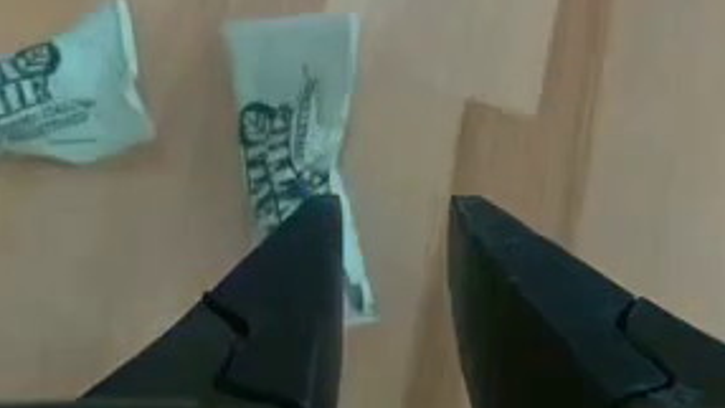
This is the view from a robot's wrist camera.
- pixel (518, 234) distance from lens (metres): 0.094
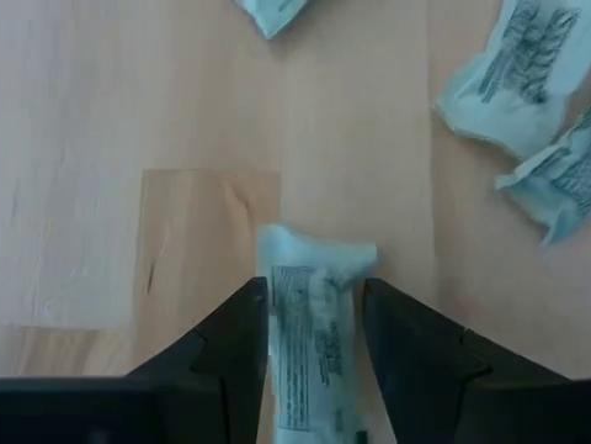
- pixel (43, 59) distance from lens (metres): 0.127
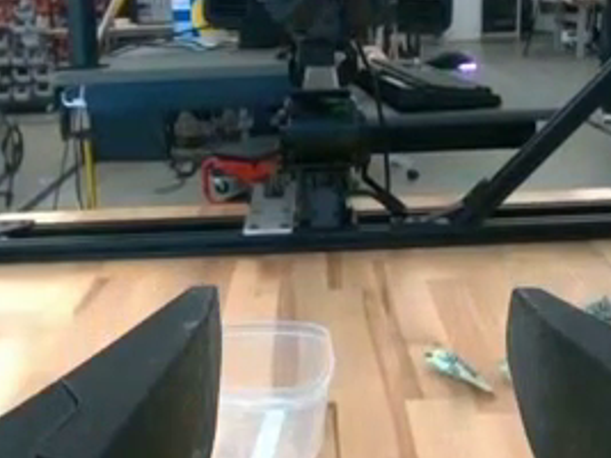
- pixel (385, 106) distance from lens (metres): 1.046
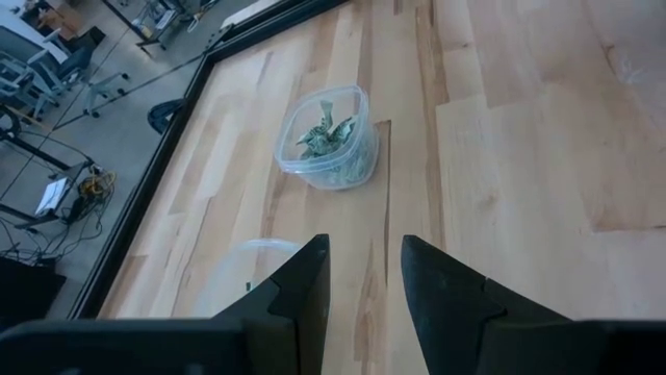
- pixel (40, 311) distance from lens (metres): 1.962
